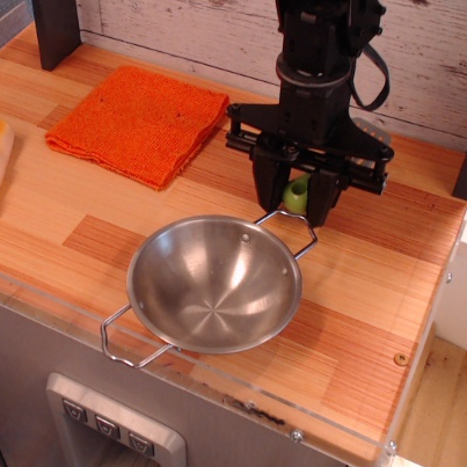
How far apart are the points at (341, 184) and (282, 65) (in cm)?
8.1
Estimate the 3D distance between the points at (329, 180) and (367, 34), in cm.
8.7
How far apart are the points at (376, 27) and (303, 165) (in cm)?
9.3
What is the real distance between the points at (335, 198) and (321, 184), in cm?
1.2
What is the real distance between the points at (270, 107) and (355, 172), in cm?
6.5
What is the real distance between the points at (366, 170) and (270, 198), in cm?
6.5
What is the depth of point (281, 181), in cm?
45.4
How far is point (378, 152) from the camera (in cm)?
39.6
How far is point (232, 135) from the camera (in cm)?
44.0
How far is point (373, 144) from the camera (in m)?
0.401
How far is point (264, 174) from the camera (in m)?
0.434
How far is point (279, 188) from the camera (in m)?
0.457
